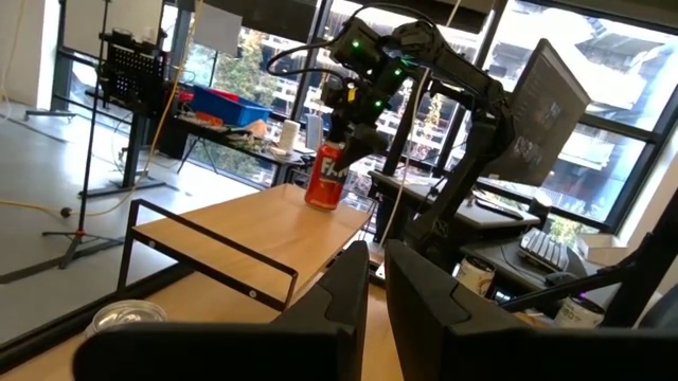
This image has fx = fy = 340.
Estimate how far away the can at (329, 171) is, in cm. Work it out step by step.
Real size ≈ 12.2 cm
Endpoints: (320, 207), (337, 144)
Size in the image = √((337 - 320)² + (207 - 144)²) = 65 px
Distance from the camera = focal length · real size / size in the image = 340 · 12.2 / 65 = 63.8 cm
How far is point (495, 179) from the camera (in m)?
1.038
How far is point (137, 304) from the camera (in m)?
0.306
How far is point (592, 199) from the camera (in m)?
3.253
